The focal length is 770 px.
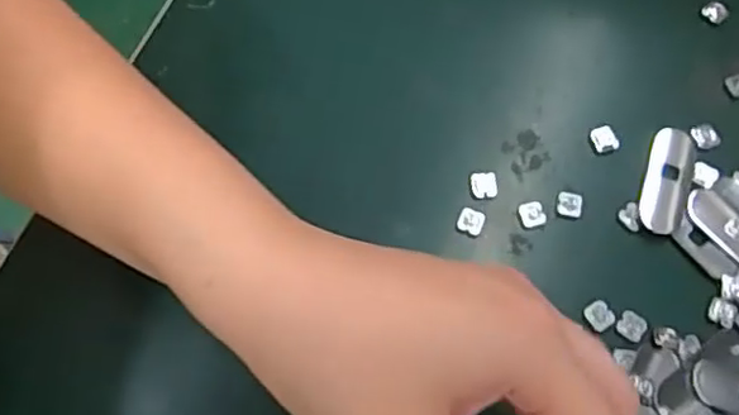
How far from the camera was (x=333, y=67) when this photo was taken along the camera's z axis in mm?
350

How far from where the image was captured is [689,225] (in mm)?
320

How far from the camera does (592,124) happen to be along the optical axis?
0.34 meters

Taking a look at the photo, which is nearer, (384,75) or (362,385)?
(362,385)

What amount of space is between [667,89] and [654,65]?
0.51 inches

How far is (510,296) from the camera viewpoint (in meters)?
0.20

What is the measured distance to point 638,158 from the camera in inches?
13.13

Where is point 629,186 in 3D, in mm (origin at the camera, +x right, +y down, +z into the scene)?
(111, -9, 328)

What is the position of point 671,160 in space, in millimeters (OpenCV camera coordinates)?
(130, -21, 331)

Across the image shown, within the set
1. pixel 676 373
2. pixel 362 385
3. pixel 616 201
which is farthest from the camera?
pixel 616 201

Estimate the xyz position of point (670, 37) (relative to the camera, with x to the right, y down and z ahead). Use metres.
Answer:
(0.140, -0.079, 0.358)

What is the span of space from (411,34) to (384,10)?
0.061ft

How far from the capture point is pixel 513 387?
0.20m

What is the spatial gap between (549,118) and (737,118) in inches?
3.29

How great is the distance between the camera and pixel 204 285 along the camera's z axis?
0.21 metres

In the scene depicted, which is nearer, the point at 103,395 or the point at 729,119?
the point at 103,395

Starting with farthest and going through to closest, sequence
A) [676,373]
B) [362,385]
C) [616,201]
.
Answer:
[616,201] > [676,373] > [362,385]

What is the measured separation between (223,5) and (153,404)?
182mm

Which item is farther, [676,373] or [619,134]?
[619,134]

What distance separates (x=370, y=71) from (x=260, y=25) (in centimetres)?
5.6

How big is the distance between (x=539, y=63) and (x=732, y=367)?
0.15 m

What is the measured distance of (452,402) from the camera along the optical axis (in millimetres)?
194

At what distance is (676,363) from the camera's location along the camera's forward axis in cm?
29.8
